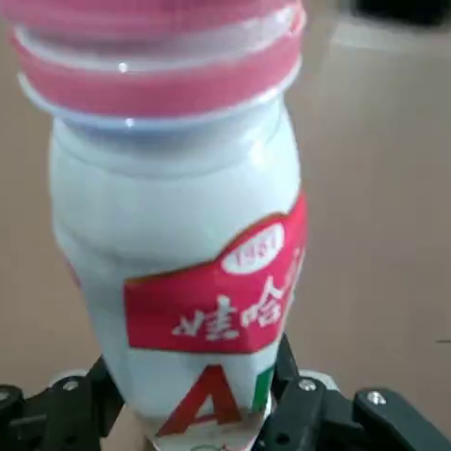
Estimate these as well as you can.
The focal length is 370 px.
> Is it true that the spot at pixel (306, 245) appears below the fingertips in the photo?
no
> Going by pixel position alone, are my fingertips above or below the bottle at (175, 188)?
below
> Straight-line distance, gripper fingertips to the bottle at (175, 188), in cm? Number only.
11.7
